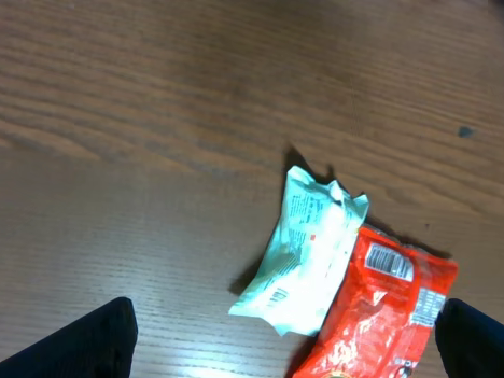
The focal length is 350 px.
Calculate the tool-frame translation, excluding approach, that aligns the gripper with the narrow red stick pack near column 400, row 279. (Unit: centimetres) right by 9.8 centimetres, down by 12.1 centimetres
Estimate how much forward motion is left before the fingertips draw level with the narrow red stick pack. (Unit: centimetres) about 16.1 centimetres
